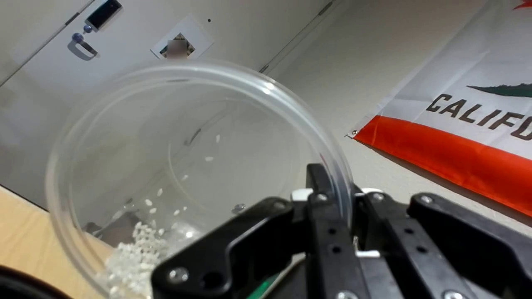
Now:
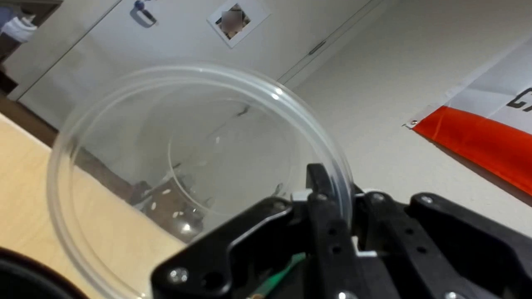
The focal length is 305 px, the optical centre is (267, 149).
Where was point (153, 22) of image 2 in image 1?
[94, 54]
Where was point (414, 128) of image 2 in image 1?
[355, 138]
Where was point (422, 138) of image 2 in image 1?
[363, 145]
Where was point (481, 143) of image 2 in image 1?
[410, 144]
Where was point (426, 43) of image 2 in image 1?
[356, 62]
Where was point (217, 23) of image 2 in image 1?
[161, 52]
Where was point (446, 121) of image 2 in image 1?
[380, 128]
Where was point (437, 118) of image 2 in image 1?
[373, 126]
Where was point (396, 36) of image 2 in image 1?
[330, 57]
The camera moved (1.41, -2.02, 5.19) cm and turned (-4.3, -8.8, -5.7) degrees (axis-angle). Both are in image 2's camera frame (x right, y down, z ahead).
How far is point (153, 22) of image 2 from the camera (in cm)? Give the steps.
Same point in image 1: (94, 54)
Lens distortion: small
Corrected for the turn = (94, 54) rotated by (4.3, 8.8, 5.7) degrees = (158, 22)
Parallax in x = 158 − 153 = 5 px, too small to triangulate
Estimated depth ≈ 190.9 cm
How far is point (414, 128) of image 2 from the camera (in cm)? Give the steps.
Same point in image 1: (355, 138)
Lens distortion: small
Corrected for the turn = (355, 138) rotated by (4.3, 8.8, 5.7) degrees = (411, 125)
Parallax in x = 411 − 414 = -3 px, too small to triangulate
Estimated depth ≈ 131.3 cm
